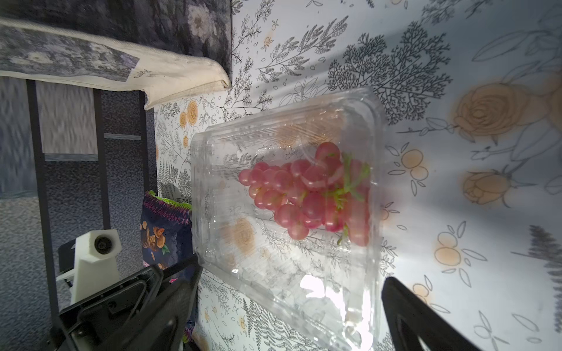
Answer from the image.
### Report the distance the container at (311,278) lies ahead of the fingertips along the gripper's heading. Use centimeters. Just the number.
7.0

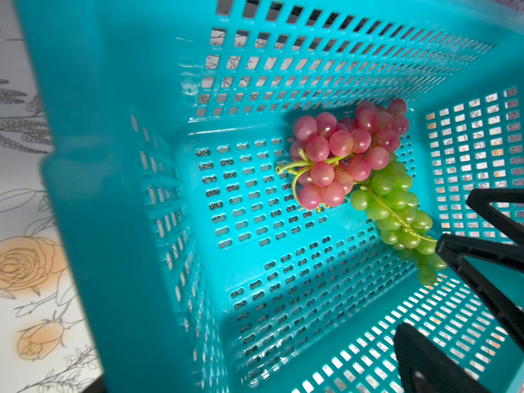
### Report the distance the teal basket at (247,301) lies ahead of the fingertips along the gripper's heading. Use centimeters. Just the number.
6.4

